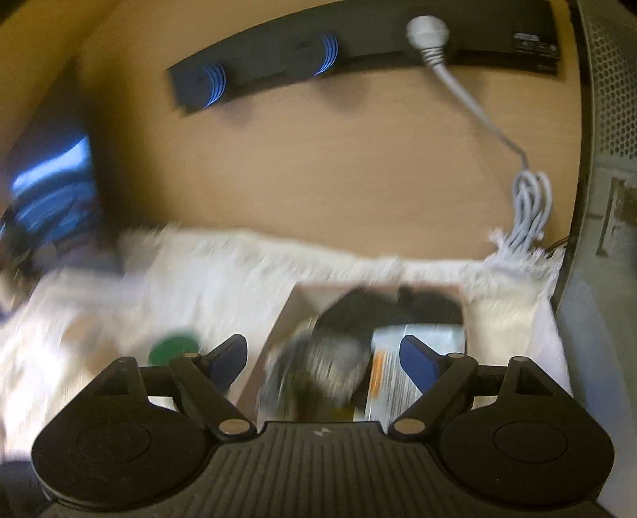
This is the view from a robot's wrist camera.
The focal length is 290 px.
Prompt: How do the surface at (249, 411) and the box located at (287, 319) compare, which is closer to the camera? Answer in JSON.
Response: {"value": "surface at (249, 411)"}

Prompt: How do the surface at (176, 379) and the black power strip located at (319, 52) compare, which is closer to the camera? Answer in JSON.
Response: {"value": "surface at (176, 379)"}

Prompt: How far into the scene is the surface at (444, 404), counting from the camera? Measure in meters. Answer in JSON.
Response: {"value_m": 0.064}

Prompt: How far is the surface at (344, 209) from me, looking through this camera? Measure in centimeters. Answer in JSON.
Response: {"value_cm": 37.0}

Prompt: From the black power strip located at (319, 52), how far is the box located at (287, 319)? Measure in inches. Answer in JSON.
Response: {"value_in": 11.6}

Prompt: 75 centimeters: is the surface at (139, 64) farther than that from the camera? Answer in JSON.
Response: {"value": false}

